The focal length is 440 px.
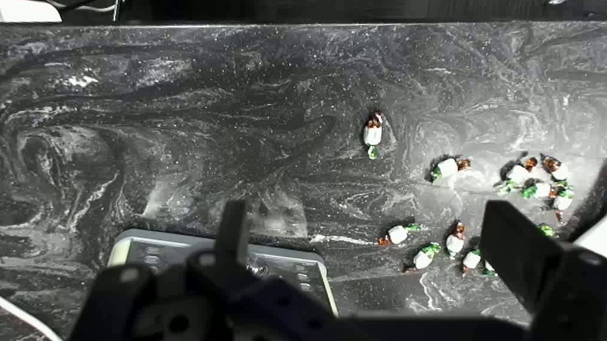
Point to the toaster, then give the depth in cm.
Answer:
(171, 245), 53.1 cm

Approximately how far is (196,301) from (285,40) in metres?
0.407

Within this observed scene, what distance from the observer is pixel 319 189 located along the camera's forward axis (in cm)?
56.8

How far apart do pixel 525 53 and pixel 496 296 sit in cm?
39.1

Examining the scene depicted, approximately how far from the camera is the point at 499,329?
3.72 inches

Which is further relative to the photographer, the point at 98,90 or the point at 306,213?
the point at 306,213

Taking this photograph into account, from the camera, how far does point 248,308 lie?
9.0cm

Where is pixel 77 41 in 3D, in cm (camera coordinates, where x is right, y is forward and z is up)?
(-23.2, 43.5, 13.2)

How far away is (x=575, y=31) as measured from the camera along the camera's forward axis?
54.6 centimetres

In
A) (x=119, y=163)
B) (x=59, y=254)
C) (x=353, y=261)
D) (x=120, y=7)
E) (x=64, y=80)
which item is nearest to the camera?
(x=64, y=80)

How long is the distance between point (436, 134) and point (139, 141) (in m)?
0.367

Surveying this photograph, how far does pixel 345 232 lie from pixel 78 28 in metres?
0.408

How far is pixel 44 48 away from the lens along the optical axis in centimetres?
43.1

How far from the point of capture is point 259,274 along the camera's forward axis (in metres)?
0.528

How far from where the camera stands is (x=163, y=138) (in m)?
0.496

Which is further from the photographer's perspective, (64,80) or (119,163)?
(119,163)

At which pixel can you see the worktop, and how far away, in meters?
(253, 90), 0.494 meters

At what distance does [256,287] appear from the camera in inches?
3.79

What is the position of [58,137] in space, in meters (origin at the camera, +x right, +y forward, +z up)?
(-0.273, 0.471, 0.037)
